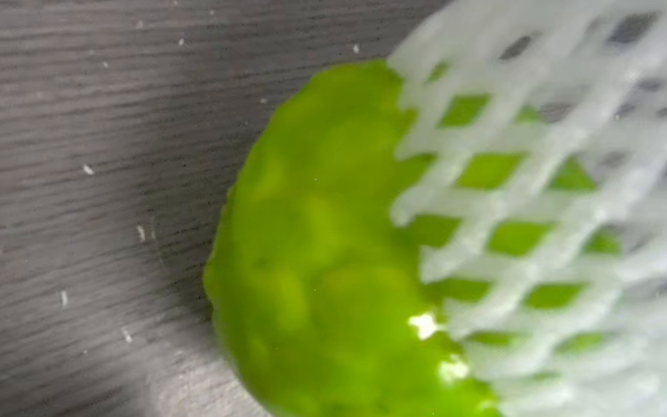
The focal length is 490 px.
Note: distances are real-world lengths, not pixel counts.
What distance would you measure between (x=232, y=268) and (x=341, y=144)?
0.085ft

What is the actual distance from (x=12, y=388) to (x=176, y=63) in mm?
74

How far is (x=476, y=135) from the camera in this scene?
69mm

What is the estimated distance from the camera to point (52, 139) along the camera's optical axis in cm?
9.1

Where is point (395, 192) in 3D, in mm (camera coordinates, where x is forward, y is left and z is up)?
(73, -8, 2)

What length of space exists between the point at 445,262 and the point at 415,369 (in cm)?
1.5

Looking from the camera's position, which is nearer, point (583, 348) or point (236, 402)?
point (583, 348)

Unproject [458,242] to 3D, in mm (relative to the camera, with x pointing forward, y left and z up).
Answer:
(67, -15, -4)

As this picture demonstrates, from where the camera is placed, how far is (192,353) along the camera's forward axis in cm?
11.0

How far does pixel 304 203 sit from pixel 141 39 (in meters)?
0.057

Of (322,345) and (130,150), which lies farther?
(130,150)

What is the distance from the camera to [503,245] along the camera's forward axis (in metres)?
0.068

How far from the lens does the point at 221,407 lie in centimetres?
11.5

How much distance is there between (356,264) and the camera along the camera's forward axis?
0.072 meters

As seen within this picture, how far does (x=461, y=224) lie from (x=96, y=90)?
76mm

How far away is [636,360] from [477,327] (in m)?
0.019

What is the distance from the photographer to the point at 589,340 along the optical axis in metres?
0.068

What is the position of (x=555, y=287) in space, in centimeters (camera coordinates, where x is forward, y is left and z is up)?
(6.7, -2.7, -1.0)

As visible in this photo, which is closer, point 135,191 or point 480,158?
point 480,158

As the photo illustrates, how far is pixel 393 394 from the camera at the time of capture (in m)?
0.072

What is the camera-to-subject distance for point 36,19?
0.090 meters
